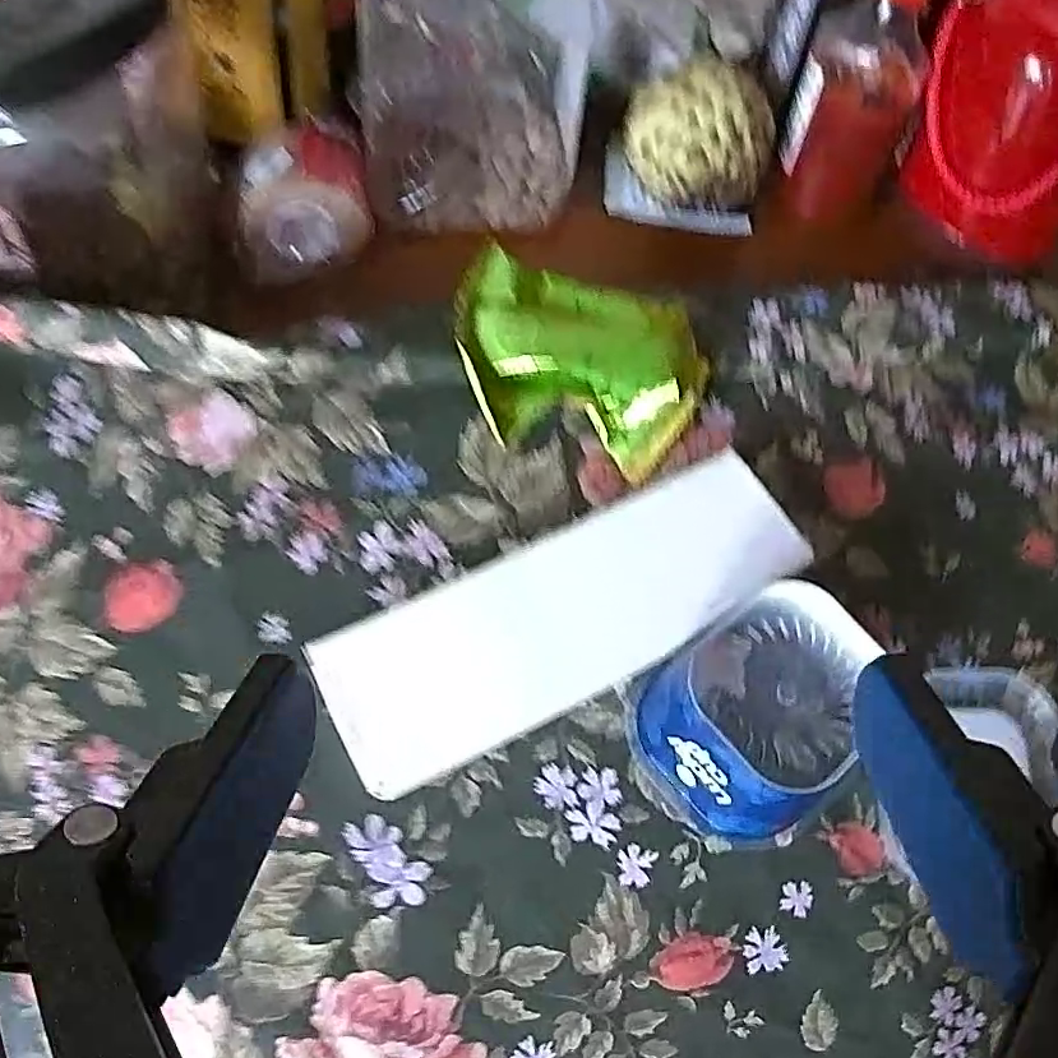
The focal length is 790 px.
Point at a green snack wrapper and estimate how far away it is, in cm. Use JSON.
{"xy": [544, 340], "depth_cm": 25.8}
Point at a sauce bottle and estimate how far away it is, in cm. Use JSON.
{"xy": [863, 81], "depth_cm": 32.0}
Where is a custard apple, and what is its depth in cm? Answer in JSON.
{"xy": [700, 126], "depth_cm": 32.5}
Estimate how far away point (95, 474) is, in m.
0.251
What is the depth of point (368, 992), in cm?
17.6
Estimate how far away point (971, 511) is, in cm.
29.0
